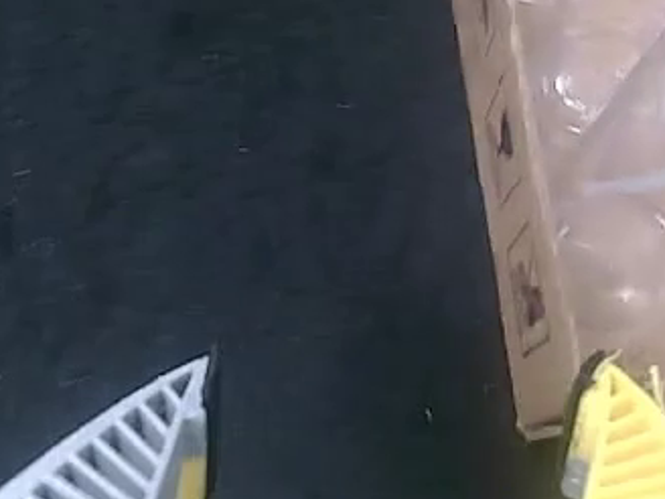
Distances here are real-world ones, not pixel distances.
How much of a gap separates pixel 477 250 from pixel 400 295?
0.021m

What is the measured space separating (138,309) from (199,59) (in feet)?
0.211

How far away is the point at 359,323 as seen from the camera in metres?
0.211

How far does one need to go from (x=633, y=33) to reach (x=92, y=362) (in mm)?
153

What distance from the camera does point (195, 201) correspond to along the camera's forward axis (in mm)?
217

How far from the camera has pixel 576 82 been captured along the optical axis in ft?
0.747

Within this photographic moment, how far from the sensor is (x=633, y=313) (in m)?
0.214

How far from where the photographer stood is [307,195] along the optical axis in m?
0.219

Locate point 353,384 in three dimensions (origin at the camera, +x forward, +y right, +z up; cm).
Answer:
(20.7, 0.5, -3.0)

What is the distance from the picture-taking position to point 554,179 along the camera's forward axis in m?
0.222

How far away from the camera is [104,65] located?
22.5cm

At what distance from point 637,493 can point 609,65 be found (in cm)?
15.1

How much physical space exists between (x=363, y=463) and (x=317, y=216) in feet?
0.190

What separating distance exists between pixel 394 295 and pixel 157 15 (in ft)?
0.302

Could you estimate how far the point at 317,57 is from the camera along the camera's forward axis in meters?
0.230

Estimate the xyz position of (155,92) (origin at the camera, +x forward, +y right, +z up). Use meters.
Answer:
(0.224, -0.043, 0.038)

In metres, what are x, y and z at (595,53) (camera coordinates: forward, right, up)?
(0.230, 0.065, 0.048)

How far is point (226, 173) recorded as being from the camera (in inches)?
8.64
